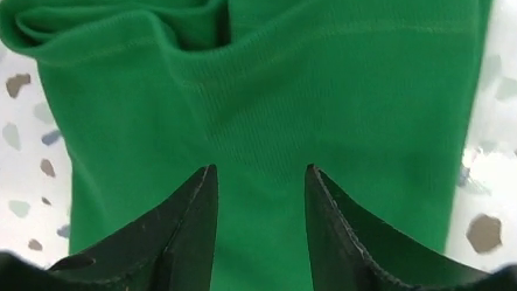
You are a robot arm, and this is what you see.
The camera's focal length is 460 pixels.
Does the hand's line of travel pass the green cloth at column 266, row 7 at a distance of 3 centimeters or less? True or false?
True.
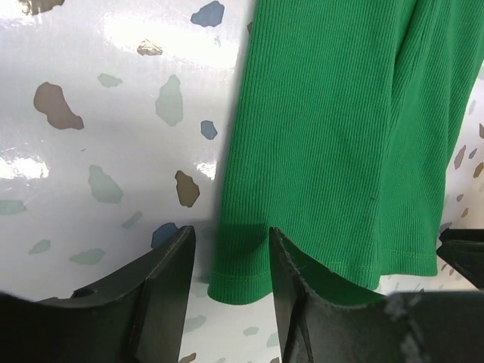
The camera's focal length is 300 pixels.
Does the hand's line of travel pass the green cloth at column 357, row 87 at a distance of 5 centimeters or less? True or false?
False.
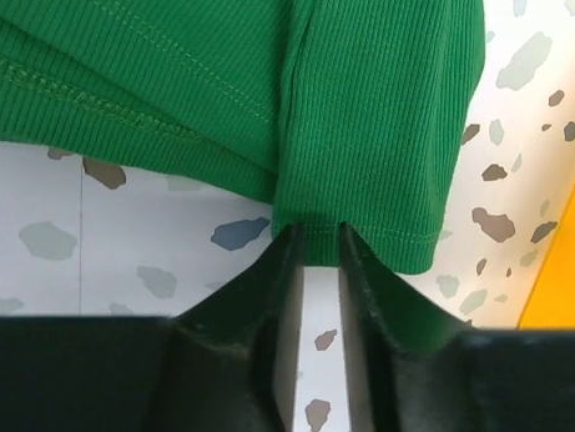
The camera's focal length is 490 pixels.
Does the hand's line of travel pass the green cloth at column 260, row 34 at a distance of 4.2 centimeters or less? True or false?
False.
